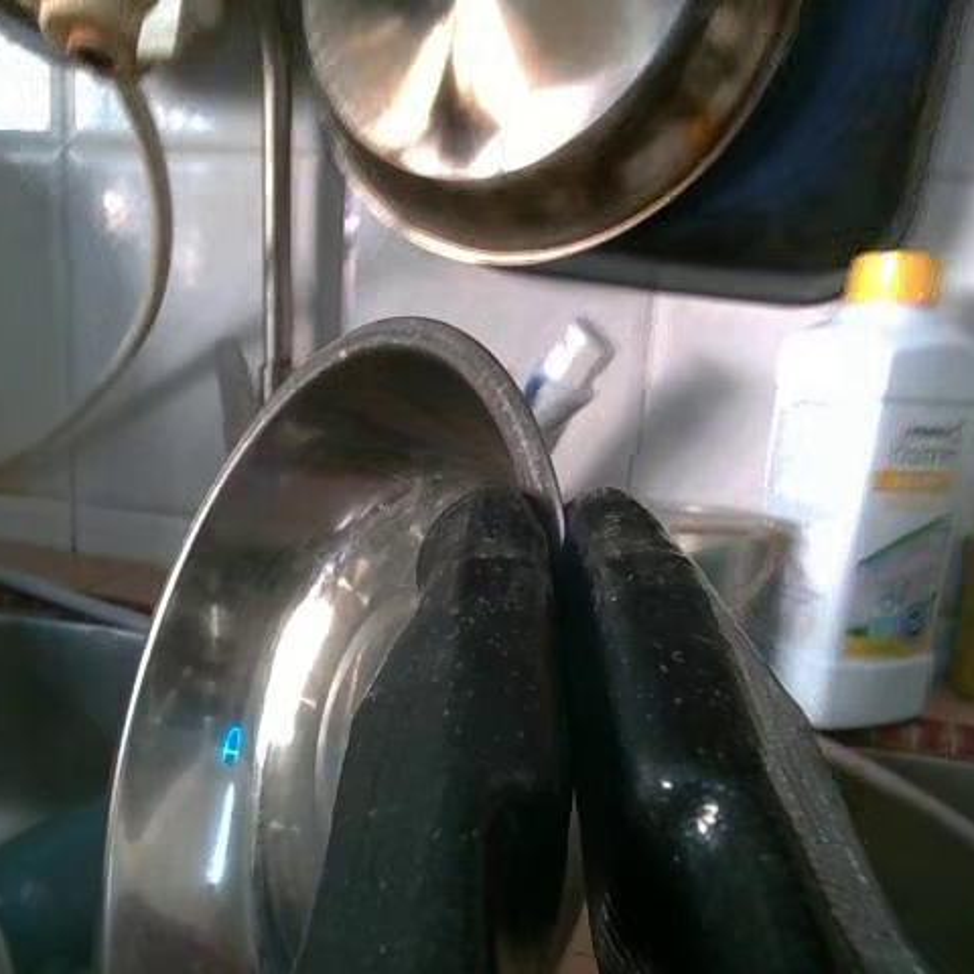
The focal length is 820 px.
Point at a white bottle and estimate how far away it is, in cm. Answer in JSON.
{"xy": [883, 386], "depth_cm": 35.2}
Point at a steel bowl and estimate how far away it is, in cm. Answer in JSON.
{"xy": [287, 603], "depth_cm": 20.6}
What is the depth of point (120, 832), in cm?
18.4
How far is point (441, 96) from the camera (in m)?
0.40
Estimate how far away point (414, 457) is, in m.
0.18
